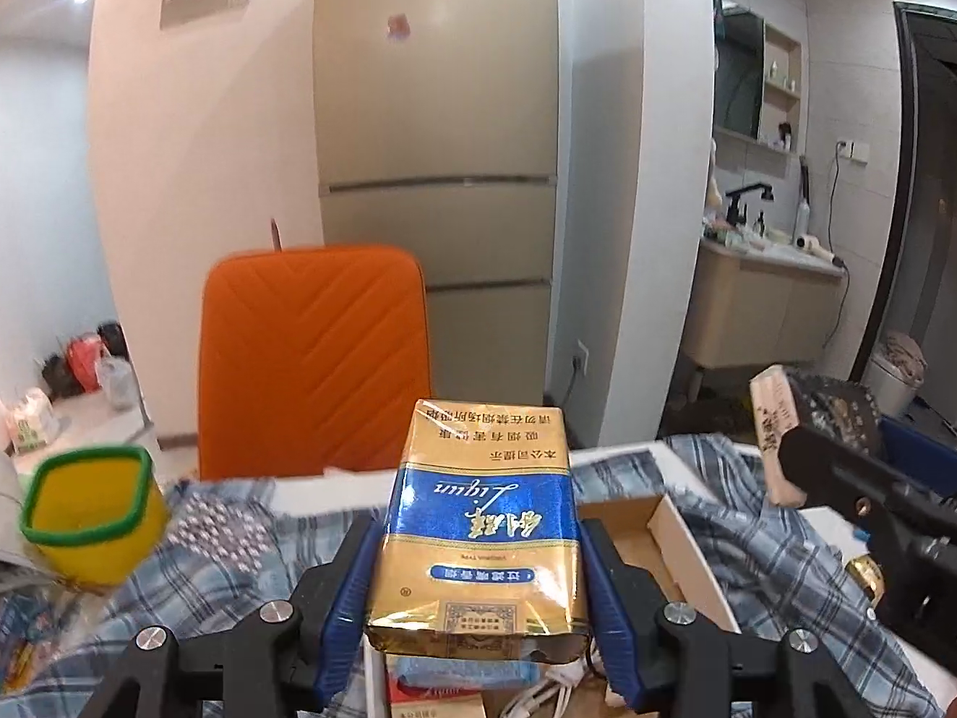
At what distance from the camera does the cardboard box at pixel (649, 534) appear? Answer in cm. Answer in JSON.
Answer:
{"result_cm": 35.9}
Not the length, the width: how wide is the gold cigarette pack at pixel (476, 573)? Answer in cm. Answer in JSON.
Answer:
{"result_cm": 5.1}
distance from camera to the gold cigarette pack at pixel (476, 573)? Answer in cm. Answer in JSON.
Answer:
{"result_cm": 10.5}
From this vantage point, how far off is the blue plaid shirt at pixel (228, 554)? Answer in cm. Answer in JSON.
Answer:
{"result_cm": 31.2}
